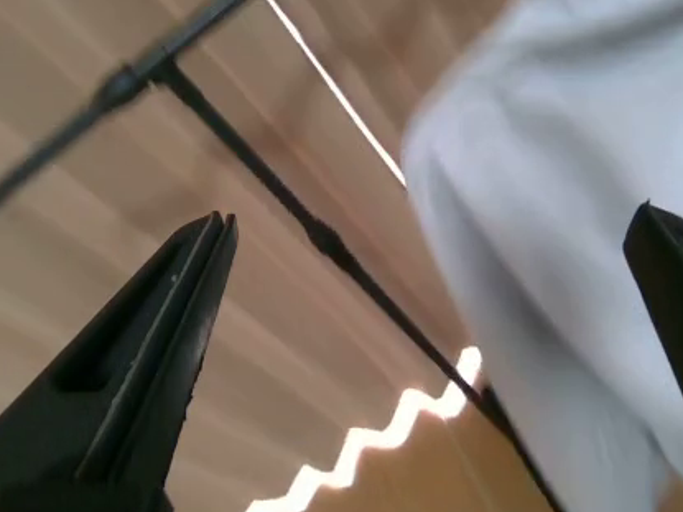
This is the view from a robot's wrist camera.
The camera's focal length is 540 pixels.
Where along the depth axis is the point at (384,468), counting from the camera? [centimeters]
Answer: 144.2 cm
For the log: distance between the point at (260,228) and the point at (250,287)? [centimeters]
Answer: 14.2 cm
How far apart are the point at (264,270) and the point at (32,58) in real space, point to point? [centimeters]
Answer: 51.2 cm
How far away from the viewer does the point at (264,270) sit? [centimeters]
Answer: 107.9 cm
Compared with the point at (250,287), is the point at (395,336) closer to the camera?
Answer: no
